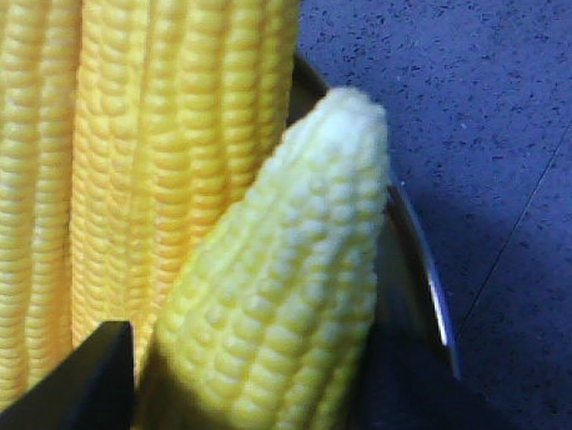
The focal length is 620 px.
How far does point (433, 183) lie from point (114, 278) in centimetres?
18.2

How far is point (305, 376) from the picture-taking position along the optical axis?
4.03 inches

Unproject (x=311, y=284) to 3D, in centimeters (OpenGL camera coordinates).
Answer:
(0.4, -1.1, -9.6)

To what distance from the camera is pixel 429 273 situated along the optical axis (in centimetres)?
14.4

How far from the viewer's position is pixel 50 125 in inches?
5.50

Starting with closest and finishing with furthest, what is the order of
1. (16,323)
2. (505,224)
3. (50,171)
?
(50,171) < (16,323) < (505,224)

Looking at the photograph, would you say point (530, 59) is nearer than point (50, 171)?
No

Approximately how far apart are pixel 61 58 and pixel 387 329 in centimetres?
8.9

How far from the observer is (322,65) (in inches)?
12.07

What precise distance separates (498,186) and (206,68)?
0.205 metres

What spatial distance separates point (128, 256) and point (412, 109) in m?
0.196

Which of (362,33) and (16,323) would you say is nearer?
(16,323)

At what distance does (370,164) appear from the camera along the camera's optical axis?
94 millimetres

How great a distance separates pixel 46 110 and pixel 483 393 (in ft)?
0.675

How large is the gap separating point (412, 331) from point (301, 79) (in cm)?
6.5

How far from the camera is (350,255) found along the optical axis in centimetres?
9.7

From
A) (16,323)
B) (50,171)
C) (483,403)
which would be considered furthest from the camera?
(16,323)

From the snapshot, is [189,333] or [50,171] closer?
[189,333]

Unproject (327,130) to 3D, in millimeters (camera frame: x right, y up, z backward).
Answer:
(6, 13, -93)

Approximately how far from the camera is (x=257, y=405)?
100 mm

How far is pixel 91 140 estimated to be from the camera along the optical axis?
0.130 m

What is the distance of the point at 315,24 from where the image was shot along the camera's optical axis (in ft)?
1.027

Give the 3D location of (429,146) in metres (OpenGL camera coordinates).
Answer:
(0.066, 0.032, -0.292)
